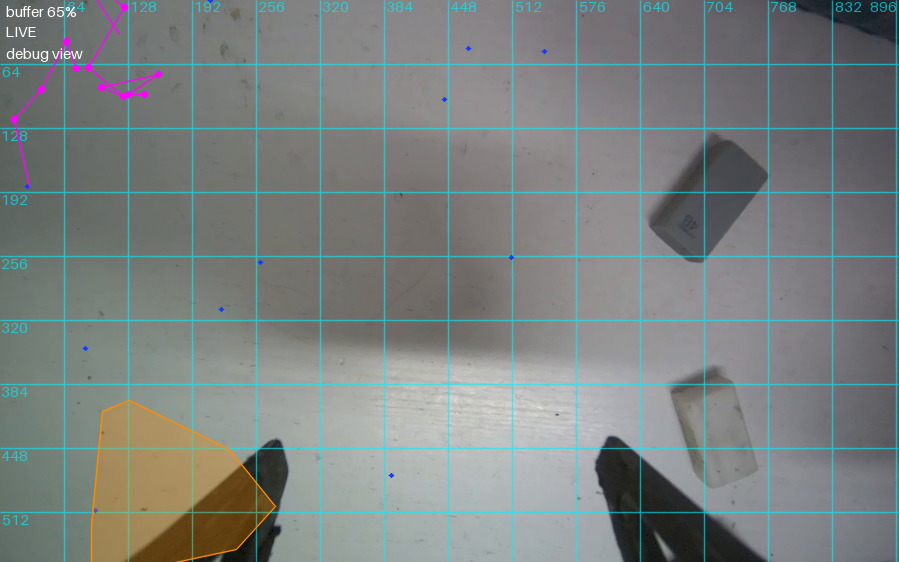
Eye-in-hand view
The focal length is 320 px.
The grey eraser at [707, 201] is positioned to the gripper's right.
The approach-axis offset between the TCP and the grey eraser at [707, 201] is 7.2 cm.
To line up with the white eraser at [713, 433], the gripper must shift right.
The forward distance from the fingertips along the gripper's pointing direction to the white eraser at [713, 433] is 3.7 cm.
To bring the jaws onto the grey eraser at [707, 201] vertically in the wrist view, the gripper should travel 5.4 cm up.
